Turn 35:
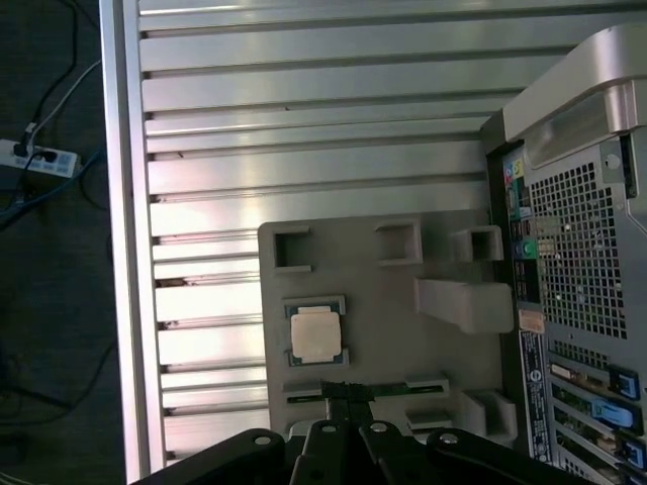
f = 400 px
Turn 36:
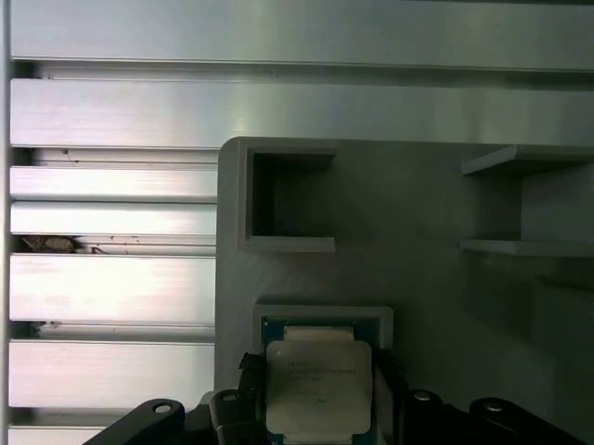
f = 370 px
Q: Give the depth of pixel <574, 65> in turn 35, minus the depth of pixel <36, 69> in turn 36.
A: 2.7 inches
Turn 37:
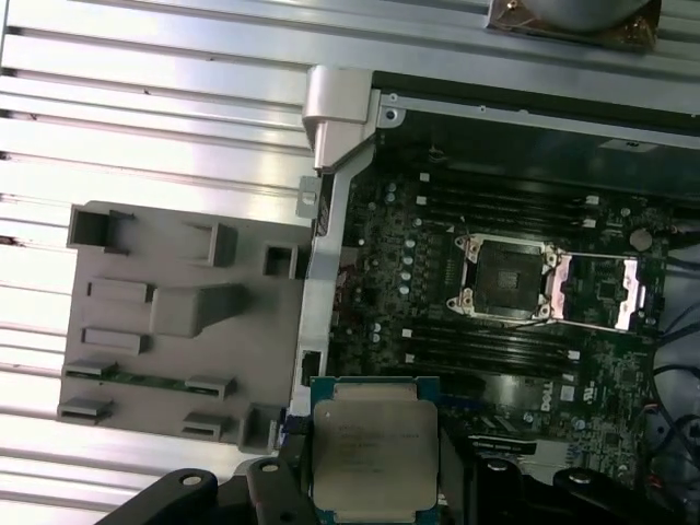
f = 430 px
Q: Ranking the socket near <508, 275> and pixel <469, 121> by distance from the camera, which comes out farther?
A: the socket near <508, 275>
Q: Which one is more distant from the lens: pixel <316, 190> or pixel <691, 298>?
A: pixel <691, 298>
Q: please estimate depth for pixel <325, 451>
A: 5.6 inches
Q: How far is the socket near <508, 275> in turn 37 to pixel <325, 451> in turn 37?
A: 11.5 inches
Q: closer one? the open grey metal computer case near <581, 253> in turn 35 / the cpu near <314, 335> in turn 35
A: the open grey metal computer case
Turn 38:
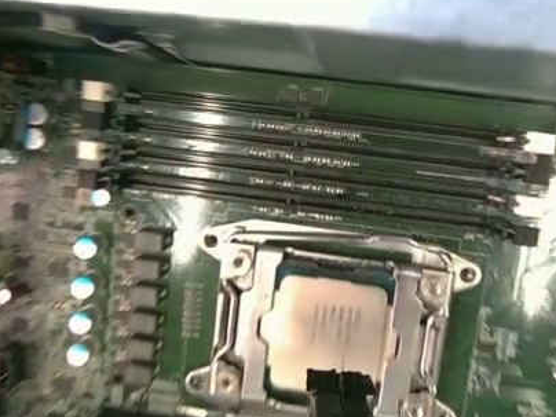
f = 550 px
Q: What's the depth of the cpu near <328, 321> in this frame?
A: 7.8 inches
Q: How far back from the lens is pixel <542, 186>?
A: 6.8 inches
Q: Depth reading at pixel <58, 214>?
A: 8.4 inches
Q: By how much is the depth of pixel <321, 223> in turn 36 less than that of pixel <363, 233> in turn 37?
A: 9.0 inches
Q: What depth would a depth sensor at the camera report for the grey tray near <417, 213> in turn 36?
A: 6.4 inches
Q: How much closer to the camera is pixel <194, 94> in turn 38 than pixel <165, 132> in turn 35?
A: 7.0 inches
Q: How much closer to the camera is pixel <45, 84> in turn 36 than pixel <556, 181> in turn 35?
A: 4.9 inches
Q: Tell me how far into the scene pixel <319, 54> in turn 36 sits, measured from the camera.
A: 6.6 inches
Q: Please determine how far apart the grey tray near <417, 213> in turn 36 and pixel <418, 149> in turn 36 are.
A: 1.1 inches
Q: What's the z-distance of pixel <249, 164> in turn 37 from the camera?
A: 16.0 inches
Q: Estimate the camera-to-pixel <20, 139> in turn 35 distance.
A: 46.8 inches
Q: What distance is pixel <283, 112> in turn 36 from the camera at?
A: 6.6 inches
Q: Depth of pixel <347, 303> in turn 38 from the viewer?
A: 7.7 inches
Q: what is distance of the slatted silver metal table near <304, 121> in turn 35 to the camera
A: 15.0 inches
